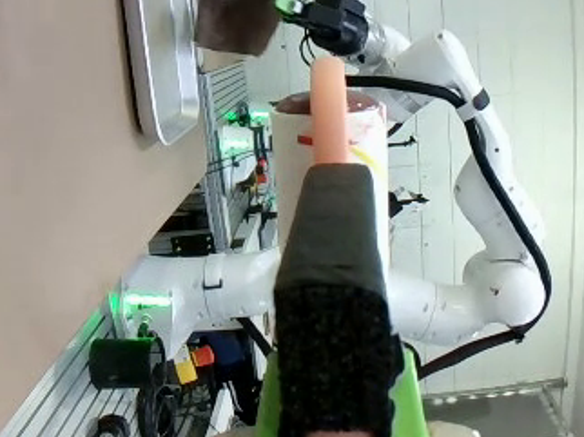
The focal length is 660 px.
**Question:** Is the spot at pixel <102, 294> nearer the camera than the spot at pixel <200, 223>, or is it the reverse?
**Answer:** The spot at pixel <102, 294>.

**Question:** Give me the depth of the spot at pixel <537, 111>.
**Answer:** About 148.8 inches.

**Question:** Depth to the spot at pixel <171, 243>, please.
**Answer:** About 95.1 inches.

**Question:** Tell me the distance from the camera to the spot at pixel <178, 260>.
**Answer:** About 43.9 inches.

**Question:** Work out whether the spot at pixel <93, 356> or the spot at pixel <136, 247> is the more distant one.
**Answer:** The spot at pixel <93, 356>.

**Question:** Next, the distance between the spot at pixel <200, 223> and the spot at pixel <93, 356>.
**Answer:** About 59.1 inches.

